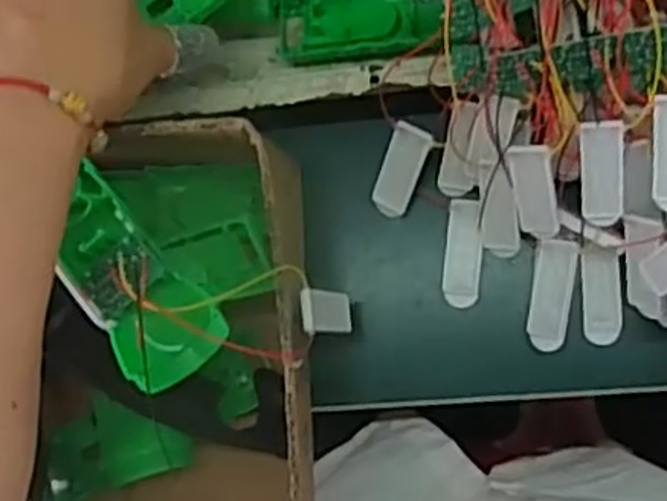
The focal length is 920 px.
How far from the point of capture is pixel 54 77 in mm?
367

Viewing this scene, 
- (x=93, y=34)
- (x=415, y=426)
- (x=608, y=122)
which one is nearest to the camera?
(x=93, y=34)

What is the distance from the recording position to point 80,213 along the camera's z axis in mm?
441

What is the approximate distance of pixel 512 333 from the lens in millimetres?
486

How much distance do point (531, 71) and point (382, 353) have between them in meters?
0.181

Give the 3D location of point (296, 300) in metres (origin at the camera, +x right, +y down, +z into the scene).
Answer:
(-0.017, 0.024, 0.438)

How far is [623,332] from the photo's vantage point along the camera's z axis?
0.478 meters

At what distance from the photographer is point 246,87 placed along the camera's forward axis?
489 millimetres

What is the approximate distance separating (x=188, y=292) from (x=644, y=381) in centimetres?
24.0

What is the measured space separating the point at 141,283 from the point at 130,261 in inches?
0.48

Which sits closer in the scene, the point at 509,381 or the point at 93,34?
the point at 93,34

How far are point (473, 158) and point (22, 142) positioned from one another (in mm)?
231

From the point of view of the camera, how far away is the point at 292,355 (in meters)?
0.428

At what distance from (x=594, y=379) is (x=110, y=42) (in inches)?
11.53

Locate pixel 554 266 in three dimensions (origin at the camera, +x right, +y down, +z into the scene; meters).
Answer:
(0.116, 0.008, 0.478)

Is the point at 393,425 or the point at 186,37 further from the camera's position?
the point at 393,425

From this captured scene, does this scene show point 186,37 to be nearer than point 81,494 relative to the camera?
Yes

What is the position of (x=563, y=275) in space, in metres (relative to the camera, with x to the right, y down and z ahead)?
(0.121, 0.013, 0.476)

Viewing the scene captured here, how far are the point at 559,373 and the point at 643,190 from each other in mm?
108

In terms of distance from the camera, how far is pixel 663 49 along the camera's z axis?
0.398m

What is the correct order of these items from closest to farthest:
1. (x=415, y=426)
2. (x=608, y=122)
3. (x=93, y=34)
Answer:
(x=93, y=34) < (x=608, y=122) < (x=415, y=426)

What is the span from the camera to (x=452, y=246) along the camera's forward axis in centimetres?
49.8

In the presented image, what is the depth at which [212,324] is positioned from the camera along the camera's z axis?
424mm
